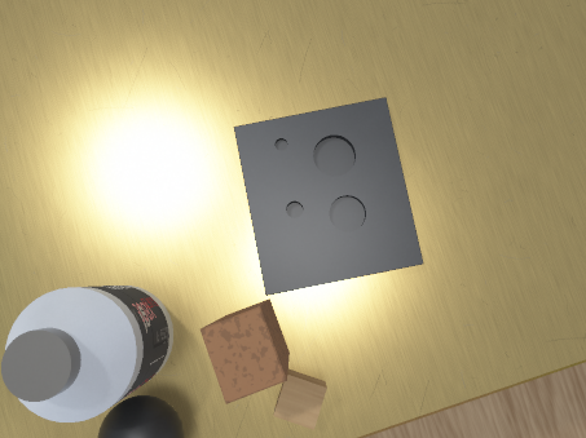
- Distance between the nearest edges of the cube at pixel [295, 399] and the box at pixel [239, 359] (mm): 9
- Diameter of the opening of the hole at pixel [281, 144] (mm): 8
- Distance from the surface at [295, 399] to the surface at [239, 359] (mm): 102
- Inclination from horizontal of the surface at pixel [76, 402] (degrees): 55
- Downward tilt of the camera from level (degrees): 85
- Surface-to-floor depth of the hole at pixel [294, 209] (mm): 10
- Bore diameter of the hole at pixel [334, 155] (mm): 27
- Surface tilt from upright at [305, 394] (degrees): 90
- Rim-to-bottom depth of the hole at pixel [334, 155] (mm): 9
